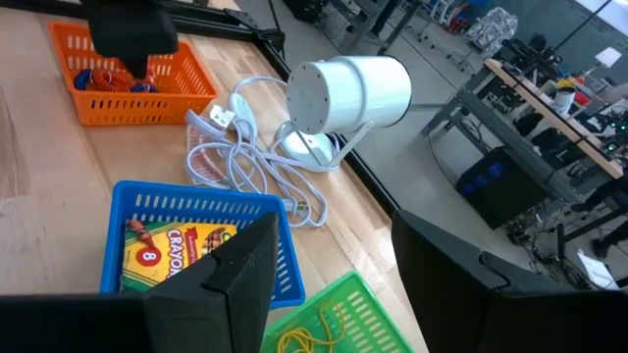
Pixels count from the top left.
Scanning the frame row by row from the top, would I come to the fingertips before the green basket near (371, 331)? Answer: yep
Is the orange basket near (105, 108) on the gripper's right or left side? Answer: left
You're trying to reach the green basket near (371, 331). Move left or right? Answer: right
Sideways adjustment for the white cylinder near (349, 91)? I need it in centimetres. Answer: 3.3 cm right
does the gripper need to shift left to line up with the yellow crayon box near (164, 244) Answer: yep
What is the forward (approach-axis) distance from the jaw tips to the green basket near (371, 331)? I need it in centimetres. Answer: 14.7 cm
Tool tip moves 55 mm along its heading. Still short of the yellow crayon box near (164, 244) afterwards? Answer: yep
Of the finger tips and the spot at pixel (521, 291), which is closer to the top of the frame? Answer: the finger tips
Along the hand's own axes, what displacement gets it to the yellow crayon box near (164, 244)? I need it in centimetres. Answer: 13.4 cm left, then 9.2 cm down, then 13.2 cm forward
